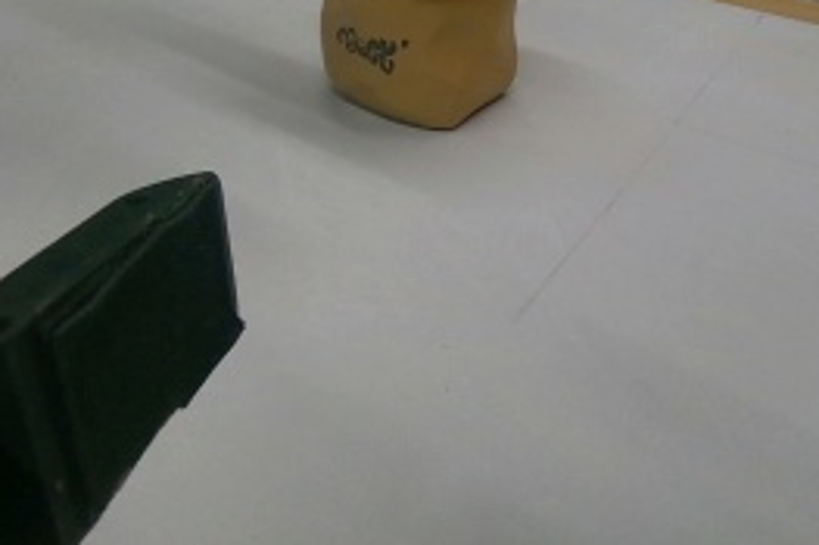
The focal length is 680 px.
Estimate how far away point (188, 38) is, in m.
0.35
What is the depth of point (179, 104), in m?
0.29
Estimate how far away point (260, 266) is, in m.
0.21
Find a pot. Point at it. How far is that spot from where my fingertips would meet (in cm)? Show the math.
Where the fingertips would meet: pixel (559, 216), depth ≈ 11.2 cm
Pot: pixel (421, 4), depth ≈ 24.9 cm
Forward = object depth − fingertip depth = 24.9 − 11.2 = 13.7 cm
Right of the fingertips ≈ -4.0 cm
Down from the fingertips ≈ -7.0 cm
Distance = √(forward² + right² + down²) = √(13.7² + (-4.0)² + (-7.0)²) = 15.9 cm
